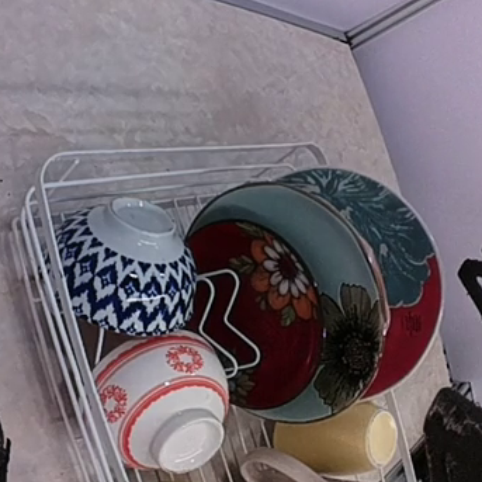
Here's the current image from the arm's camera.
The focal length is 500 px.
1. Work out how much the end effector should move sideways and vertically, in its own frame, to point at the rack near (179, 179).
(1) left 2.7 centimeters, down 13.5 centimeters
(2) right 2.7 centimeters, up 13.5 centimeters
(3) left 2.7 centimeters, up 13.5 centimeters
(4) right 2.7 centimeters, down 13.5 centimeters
1
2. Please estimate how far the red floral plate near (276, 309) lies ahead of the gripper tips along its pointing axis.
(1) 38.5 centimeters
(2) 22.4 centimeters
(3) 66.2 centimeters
2
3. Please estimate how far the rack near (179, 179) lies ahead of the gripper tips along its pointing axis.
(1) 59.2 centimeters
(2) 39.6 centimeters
2
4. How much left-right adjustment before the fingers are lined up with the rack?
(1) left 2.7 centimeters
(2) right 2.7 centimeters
1
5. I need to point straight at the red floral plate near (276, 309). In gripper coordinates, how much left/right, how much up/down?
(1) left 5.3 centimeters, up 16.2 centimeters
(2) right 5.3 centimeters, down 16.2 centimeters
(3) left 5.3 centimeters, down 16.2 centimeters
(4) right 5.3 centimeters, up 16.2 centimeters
2
